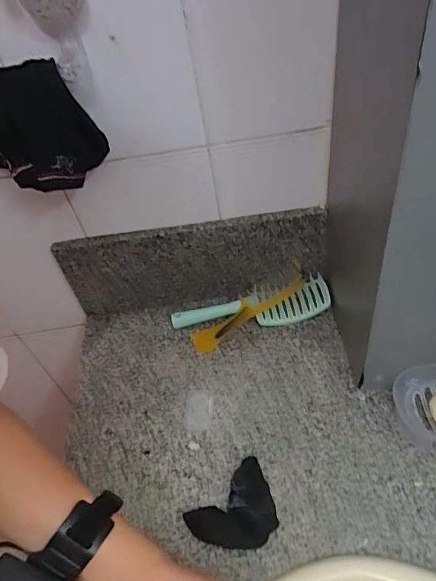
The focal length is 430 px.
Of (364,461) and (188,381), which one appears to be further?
(188,381)

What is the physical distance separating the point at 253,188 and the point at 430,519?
19.31 inches

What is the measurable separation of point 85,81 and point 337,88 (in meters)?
0.291

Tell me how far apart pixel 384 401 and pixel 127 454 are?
352 millimetres

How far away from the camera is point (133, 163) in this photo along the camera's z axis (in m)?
0.585

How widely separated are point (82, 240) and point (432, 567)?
601mm

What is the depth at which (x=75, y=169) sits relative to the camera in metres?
0.521

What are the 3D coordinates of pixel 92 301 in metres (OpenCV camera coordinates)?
(-0.204, 0.020, 0.725)

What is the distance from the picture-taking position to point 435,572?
1.403ft

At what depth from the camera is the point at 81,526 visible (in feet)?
1.143

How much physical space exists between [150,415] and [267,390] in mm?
167

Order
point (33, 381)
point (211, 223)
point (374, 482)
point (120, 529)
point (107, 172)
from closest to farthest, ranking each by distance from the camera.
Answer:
point (120, 529)
point (374, 482)
point (107, 172)
point (211, 223)
point (33, 381)

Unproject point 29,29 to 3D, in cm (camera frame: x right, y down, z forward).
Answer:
(-18.5, -25.6, 45.7)

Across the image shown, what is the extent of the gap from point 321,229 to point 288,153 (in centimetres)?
13.3

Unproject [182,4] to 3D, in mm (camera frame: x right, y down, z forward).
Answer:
(-36, -293, 468)

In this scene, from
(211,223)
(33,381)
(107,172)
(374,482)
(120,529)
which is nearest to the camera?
(120,529)

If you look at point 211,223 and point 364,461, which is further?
point 211,223

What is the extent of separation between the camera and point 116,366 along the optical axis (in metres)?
0.671

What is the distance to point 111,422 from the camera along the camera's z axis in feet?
1.980

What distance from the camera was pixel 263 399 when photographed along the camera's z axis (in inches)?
23.63

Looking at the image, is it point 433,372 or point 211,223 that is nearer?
point 433,372

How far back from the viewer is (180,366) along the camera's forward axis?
2.150 feet

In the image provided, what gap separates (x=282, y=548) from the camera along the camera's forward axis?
0.469m
